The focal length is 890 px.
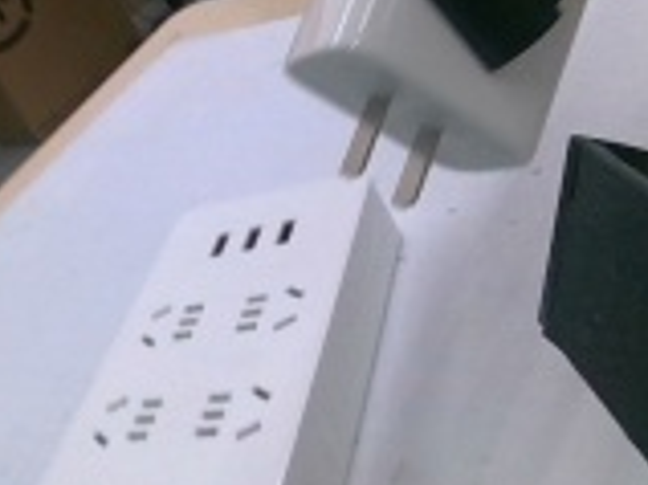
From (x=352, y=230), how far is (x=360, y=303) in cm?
2.6

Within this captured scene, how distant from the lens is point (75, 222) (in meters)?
0.474

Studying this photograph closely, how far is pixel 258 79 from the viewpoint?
51.7 cm

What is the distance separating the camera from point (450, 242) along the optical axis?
0.329 meters

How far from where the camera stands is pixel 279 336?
27.8cm

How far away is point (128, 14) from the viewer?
108.78 inches

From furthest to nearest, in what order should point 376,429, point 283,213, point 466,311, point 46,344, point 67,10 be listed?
point 67,10 → point 46,344 → point 283,213 → point 466,311 → point 376,429

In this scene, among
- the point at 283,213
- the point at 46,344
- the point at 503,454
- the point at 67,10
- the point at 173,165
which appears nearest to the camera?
the point at 503,454

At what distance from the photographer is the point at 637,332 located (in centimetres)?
10.0

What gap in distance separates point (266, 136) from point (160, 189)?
2.44 inches

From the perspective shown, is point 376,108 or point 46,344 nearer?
point 376,108

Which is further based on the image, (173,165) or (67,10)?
(67,10)

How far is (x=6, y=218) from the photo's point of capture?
0.518 meters

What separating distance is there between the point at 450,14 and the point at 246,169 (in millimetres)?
285

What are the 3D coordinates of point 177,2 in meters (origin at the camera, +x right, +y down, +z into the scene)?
(-0.502, -0.821, 2.943)

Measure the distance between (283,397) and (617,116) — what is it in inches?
6.83

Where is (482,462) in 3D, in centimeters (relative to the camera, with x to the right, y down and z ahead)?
(4.1, 5.8, 25.2)

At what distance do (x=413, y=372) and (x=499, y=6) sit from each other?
153 mm

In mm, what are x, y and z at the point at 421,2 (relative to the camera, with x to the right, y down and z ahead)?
(16, -42, 157)

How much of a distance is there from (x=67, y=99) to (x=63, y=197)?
7.366ft

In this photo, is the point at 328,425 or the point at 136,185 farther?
the point at 136,185

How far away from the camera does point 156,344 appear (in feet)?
0.987

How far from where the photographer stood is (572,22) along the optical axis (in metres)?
0.171
